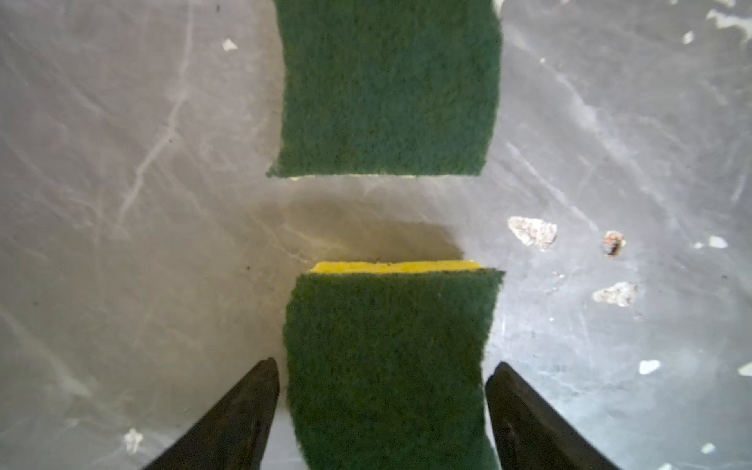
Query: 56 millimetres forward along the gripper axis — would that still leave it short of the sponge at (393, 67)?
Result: No.
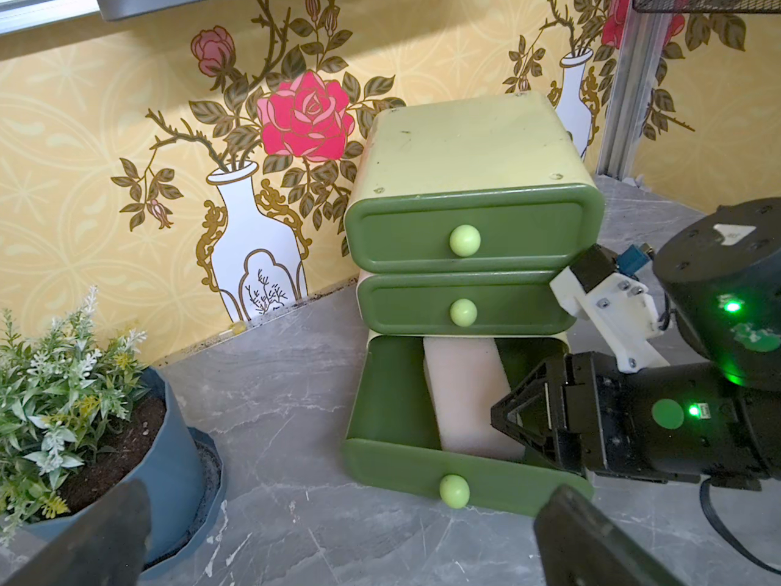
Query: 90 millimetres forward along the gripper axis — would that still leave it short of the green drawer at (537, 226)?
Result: Yes.
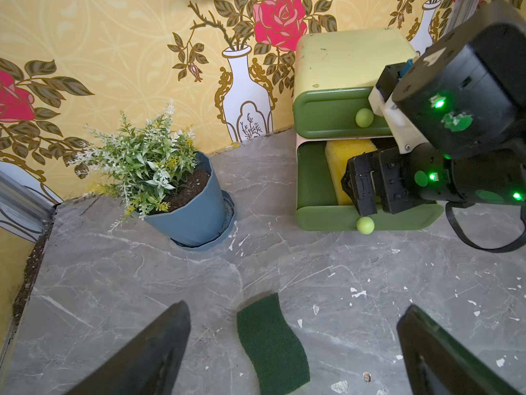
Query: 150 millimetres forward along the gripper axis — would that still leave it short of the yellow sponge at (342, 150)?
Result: Yes.
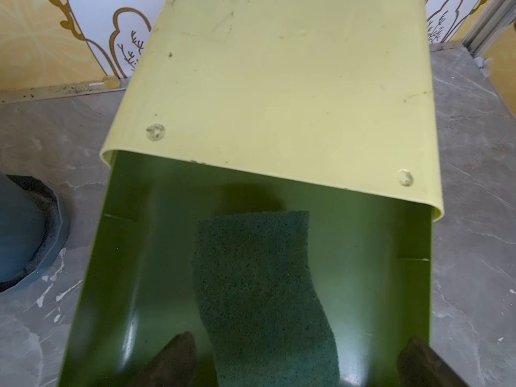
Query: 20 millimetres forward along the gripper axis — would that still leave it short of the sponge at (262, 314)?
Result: Yes.
